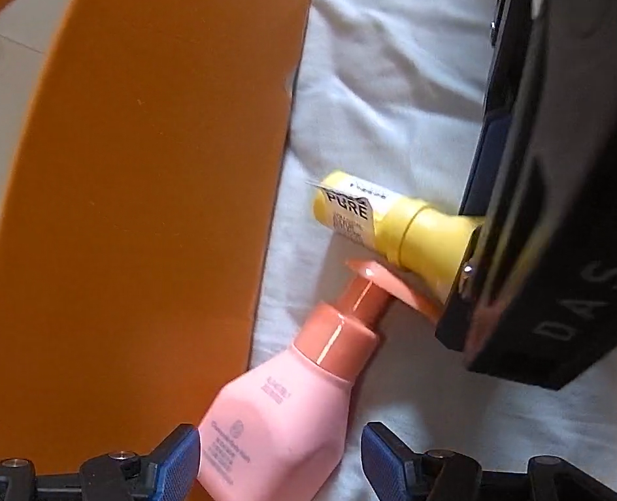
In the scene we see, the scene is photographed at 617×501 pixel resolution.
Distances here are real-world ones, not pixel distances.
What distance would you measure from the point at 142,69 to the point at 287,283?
0.325 feet

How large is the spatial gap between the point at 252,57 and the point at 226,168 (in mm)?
49

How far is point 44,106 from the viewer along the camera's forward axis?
0.114 m

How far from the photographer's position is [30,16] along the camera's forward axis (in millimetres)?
255

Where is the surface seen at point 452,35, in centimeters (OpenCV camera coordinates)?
(5.8, -8.7, 17.7)

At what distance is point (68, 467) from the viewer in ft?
0.404

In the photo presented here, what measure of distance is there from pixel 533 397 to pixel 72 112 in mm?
160

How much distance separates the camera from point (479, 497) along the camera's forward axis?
85mm

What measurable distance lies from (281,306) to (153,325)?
0.058 m

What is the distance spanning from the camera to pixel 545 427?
0.131 metres

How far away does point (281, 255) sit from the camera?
0.199 m

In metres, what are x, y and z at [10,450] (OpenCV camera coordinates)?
(-0.082, 0.053, 0.108)

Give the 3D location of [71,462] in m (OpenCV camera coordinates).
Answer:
(-0.071, 0.062, 0.124)

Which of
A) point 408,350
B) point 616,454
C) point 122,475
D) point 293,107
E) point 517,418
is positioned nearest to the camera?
point 122,475

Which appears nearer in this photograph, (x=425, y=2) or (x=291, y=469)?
(x=291, y=469)

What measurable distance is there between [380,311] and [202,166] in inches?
3.10

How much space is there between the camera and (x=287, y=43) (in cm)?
20.5

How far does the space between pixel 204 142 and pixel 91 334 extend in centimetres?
7.7

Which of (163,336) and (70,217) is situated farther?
(163,336)

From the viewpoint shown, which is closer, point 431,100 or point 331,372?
point 331,372

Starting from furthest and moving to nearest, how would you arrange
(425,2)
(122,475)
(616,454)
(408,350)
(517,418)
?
(425,2), (408,350), (517,418), (616,454), (122,475)

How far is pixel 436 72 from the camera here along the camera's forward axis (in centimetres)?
17.7

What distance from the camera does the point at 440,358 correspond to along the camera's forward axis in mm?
156
